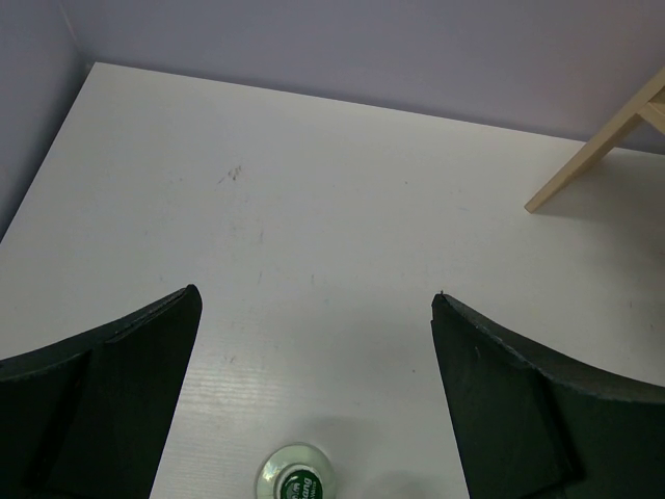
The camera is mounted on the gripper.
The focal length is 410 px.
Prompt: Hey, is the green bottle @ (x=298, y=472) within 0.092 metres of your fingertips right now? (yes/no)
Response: no

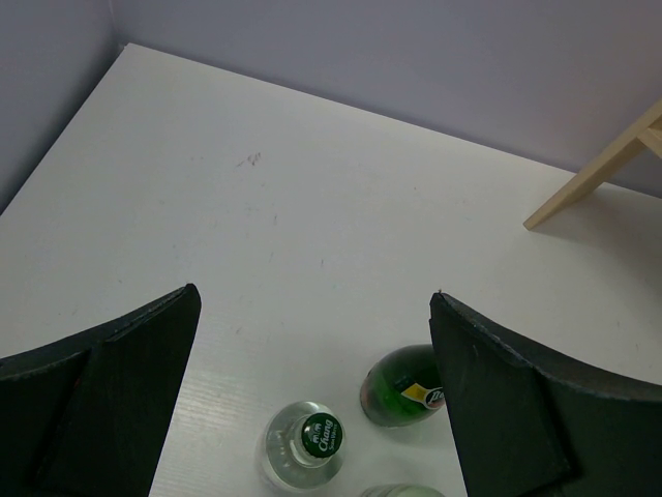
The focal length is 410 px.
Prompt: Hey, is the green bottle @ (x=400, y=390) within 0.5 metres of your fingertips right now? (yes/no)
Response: yes

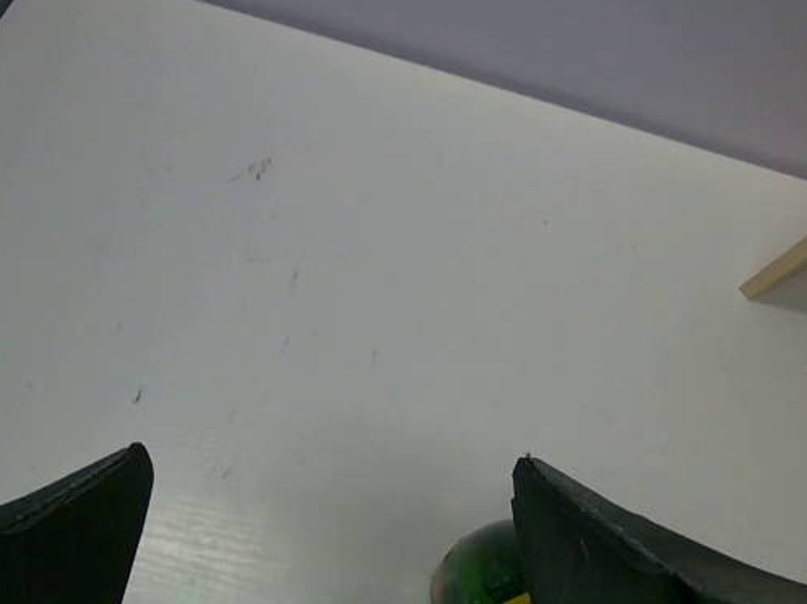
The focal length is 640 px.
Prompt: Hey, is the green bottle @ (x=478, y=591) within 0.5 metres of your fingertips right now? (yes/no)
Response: yes

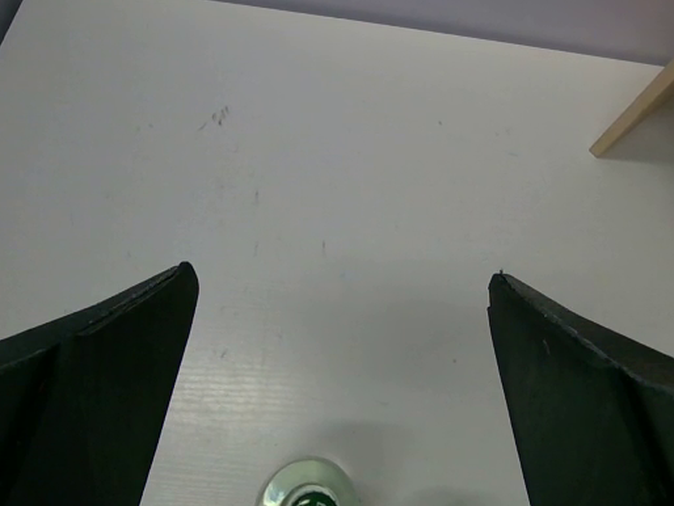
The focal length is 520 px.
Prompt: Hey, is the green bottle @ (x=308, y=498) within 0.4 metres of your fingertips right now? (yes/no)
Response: yes

